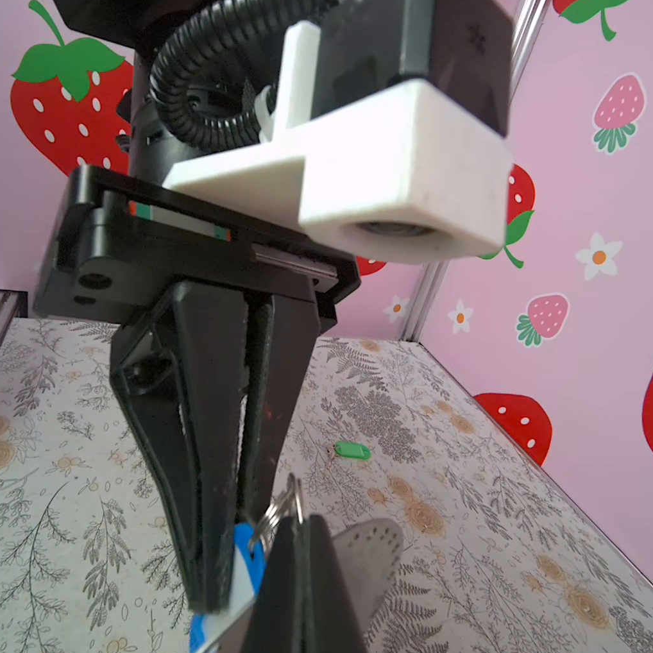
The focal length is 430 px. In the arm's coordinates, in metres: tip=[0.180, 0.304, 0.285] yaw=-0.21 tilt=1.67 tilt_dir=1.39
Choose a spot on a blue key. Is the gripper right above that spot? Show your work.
Blue key: at (245, 551)
Where the gripper would land: (299, 543)
Offset right in the image ~ -0.009 m
Offset up in the image ~ 0.014 m
Image right, in the arm's axes = (cos(yaw), sin(yaw)) = (cos(-0.21), sin(-0.21)) = (0.978, -0.208)
Image up, in the arm's axes = (-sin(yaw), cos(yaw)) = (0.208, 0.978)
Move = offset right * image right + offset up * image up = -0.009 * (0.978, -0.208) + 0.014 * (0.208, 0.978) = (-0.006, 0.016) m
New position = tip + move = (0.180, 0.304) + (-0.006, 0.016) = (0.174, 0.320) m
Length of the move = sqrt((-0.006)**2 + 0.016**2) = 0.017 m
Lined up (within 0.02 m)? 0.017 < 0.02, so yes
